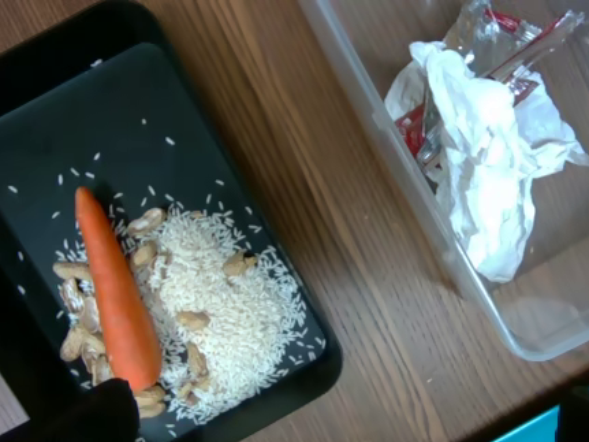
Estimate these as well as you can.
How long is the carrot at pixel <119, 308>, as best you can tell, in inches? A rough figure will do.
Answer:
Maybe 5 in.
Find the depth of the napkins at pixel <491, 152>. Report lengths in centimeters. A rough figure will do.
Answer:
25 cm.
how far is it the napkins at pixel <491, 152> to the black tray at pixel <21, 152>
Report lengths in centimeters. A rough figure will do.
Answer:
About 30 cm.
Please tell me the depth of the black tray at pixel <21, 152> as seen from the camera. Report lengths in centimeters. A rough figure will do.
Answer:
Close to 29 cm.
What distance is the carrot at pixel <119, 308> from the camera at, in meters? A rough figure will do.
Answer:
I'd estimate 0.28 m.
